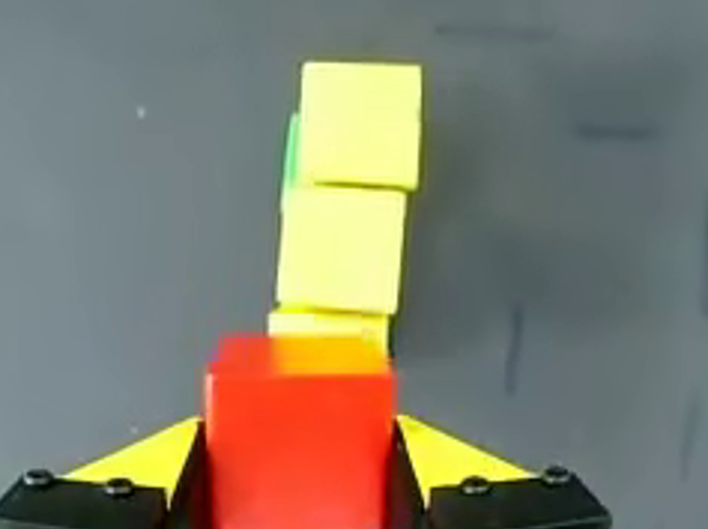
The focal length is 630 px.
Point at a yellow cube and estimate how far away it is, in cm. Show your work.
Location: (339, 264)
Endpoints: (282, 244), (401, 253)
Size in pixels = sqrt((401 - 282)^2 + (253 - 244)^2) = 119 px
Physical size: about 3.0 cm
Distance from the camera = focal length * physical size / size in pixels = 630 * 3.0 / 119 = 15.9 cm
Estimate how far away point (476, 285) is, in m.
0.237
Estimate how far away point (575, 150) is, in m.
0.233
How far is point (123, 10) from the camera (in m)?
0.263
